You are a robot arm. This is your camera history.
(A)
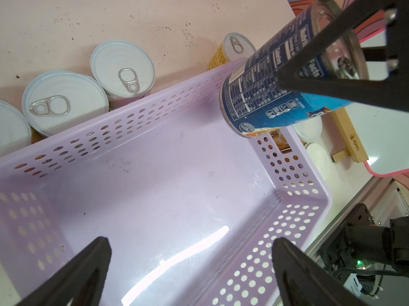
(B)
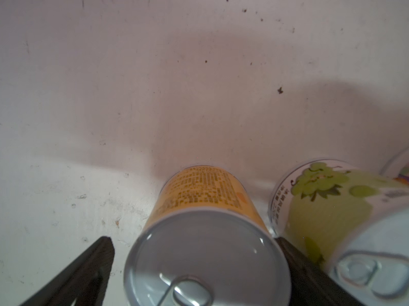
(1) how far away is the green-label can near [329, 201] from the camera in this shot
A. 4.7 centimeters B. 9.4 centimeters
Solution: B.
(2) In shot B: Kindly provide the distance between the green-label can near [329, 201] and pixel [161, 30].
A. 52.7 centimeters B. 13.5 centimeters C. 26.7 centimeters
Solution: B.
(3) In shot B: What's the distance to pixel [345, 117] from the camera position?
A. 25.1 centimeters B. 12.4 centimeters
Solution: B.
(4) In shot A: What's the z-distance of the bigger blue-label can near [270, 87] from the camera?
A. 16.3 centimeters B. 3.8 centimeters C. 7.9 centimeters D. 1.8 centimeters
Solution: A.
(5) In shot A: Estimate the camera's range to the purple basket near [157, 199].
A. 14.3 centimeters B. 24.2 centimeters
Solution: B.
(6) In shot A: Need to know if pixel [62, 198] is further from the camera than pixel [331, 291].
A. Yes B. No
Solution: A.
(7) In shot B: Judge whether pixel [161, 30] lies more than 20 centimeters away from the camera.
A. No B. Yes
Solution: A.
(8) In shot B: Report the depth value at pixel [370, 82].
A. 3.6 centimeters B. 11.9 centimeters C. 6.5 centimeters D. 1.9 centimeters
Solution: B.
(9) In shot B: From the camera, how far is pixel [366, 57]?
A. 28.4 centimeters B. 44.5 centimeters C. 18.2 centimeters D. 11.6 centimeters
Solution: D.
